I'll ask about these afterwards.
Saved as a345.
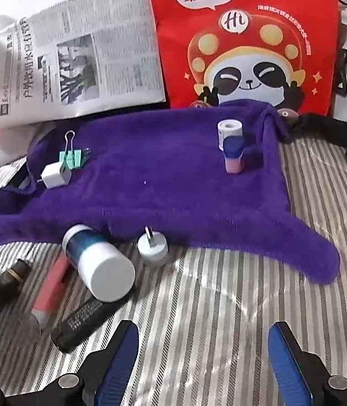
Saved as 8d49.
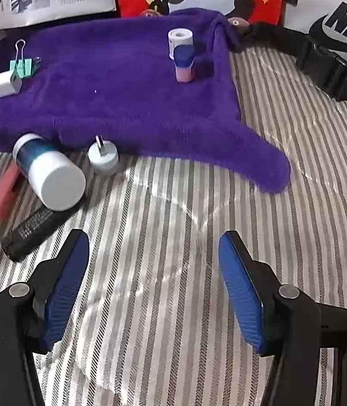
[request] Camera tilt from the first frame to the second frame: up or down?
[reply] down
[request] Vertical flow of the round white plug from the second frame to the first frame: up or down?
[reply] down
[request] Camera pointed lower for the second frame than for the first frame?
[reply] yes
